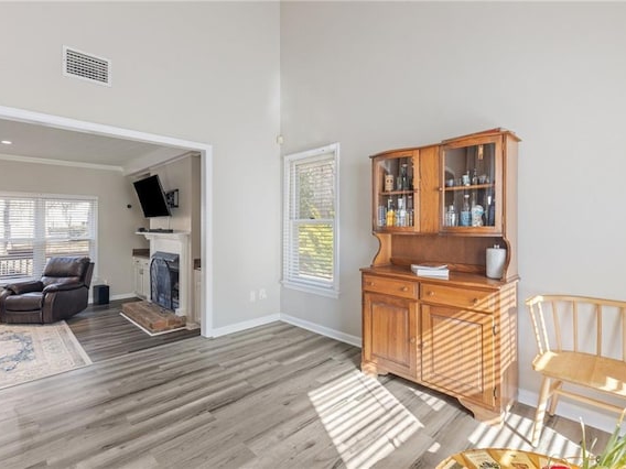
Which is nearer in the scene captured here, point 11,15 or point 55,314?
point 11,15

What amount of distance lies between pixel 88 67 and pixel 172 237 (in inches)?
109

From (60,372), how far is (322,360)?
97.5 inches

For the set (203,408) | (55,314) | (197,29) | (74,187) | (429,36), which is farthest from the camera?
(74,187)

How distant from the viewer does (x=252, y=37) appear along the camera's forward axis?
432cm

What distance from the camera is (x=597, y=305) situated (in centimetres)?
224

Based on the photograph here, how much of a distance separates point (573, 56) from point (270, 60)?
11.2 ft

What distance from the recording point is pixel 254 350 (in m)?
3.57

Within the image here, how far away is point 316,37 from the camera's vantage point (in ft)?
13.5

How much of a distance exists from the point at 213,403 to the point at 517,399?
235 centimetres

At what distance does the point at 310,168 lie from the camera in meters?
4.32

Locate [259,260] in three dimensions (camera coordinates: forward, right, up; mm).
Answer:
(4451, -720, -348)

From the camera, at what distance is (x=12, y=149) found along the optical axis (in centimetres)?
520

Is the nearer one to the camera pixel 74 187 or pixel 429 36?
pixel 429 36

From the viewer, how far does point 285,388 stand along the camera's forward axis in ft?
9.14

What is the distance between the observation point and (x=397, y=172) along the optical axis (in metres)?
2.98

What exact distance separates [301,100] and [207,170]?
4.99 ft

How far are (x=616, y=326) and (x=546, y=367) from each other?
64cm

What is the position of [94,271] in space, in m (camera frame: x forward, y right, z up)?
(6.38, -4.26, -0.72)

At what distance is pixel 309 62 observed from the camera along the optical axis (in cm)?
422

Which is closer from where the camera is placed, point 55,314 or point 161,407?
point 161,407

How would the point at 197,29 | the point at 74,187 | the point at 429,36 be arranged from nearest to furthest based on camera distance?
the point at 429,36 → the point at 197,29 → the point at 74,187

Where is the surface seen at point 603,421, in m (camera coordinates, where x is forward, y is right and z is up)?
(2.26, 1.94, -1.25)
